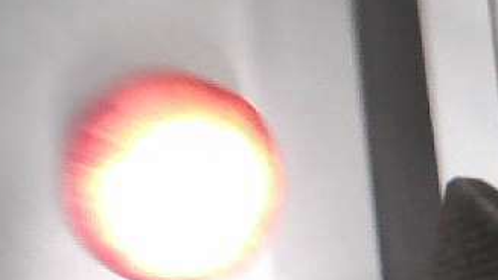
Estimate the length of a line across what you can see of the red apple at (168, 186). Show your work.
Real span ~ 7.1 cm
Edges: (124, 275), (219, 86)
Span in the image = sqrt((219 - 124)**2 + (275 - 86)**2) = 212 px
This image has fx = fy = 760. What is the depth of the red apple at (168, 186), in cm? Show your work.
Distance from the camera = focal length * real span / span in the image = 760 * 7.1 / 212 = 25.5 cm
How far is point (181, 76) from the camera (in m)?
0.319
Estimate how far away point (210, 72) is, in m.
0.320
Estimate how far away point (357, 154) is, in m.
0.324
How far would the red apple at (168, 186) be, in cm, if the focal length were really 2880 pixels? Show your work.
Distance from the camera = focal length * real span / span in the image = 2880 * 7.1 / 212 = 96.5 cm
